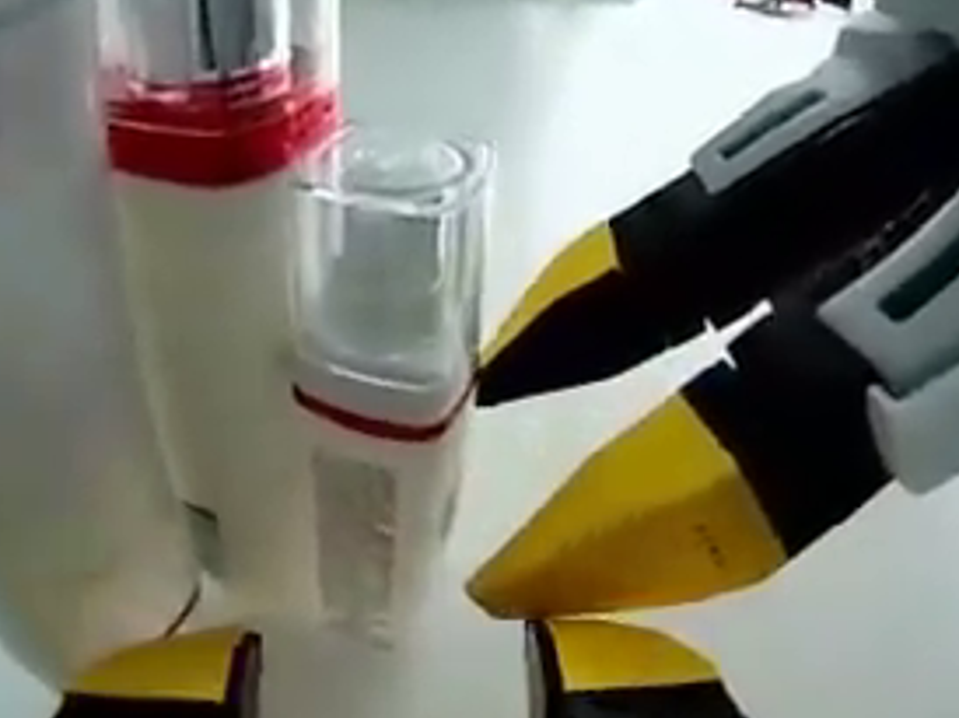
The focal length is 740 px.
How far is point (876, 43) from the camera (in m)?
0.123
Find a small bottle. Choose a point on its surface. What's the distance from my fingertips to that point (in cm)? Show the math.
Where the fingertips would meet: at (383, 571), depth: about 12.4 cm
Small bottle: at (390, 222), depth: about 10.8 cm
Ahead = object depth - fingertip depth = 10.8 - 12.4 = -1.6 cm
Right of the fingertips: about 0.1 cm
Down from the fingertips: about -6.0 cm
Total distance = sqrt(ahead^2 + right^2 + down^2) = sqrt((-1.6)^2 + 0.1^2 + (-6.0)^2) = 6.2 cm
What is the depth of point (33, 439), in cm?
9.2
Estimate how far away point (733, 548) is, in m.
0.090
